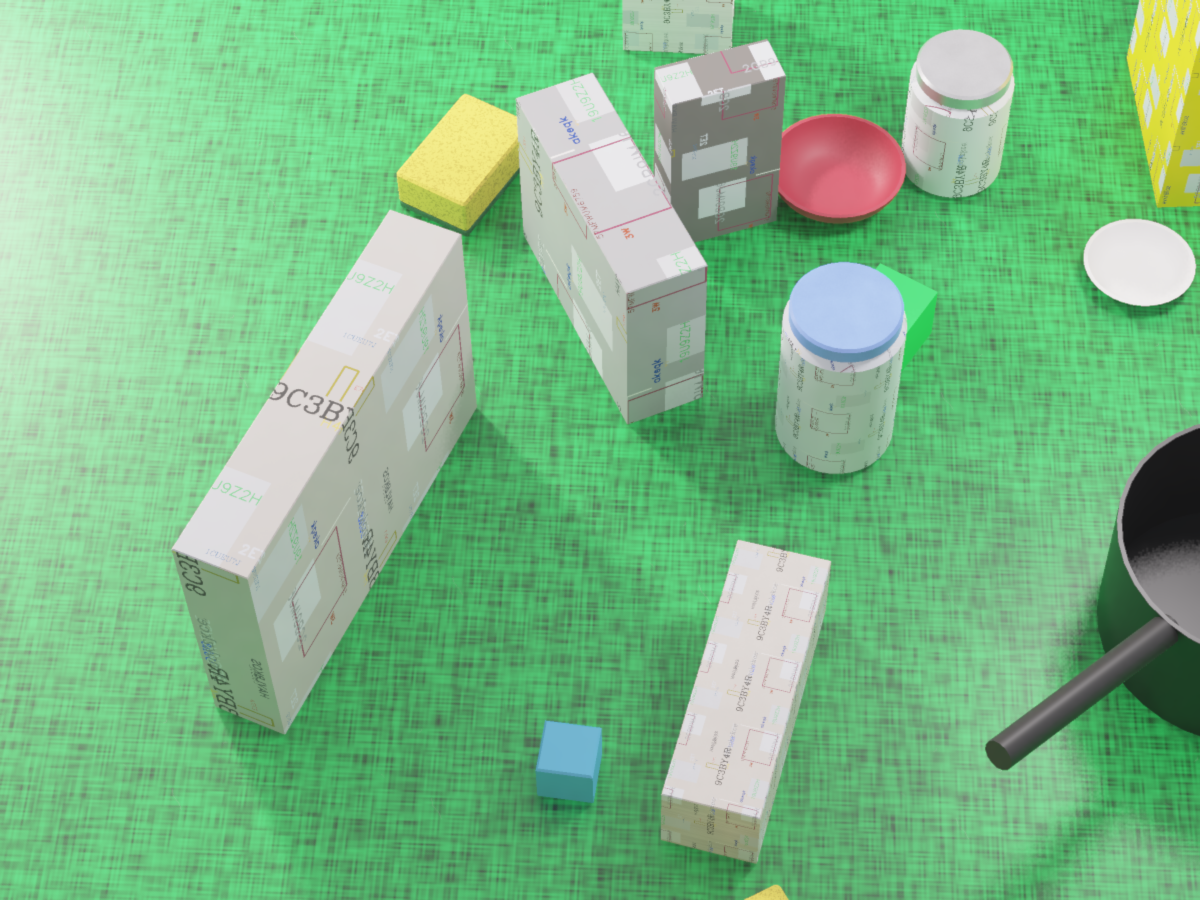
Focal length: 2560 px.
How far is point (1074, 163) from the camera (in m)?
2.07
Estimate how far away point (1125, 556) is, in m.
1.72
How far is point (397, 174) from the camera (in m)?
2.02
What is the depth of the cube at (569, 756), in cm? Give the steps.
True size ≈ 5.1 cm
Edges: (564, 798), (573, 724)
Apparent size = √((573 − 564)² + (798 − 724)²) = 75 px
Depth = focal length × true size ÷ apparent size = 2560 × 5.1 ÷ 75 = 174.1 cm
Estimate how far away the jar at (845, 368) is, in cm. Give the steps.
True size ≈ 8.5 cm
Edges: (780, 359), (899, 376)
Apparent size = √((899 − 780)² + (376 − 359)²) = 120 px
Depth = focal length × true size ÷ apparent size = 2560 × 8.5 ÷ 120 = 181.3 cm
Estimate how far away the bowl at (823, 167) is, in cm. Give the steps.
True size ≈ 10.1 cm
Edges: (780, 164), (904, 173)
Apparent size = √((904 − 780)² + (173 − 164)²) = 124 px
Depth = focal length × true size ÷ apparent size = 2560 × 10.1 ÷ 124 = 208.5 cm
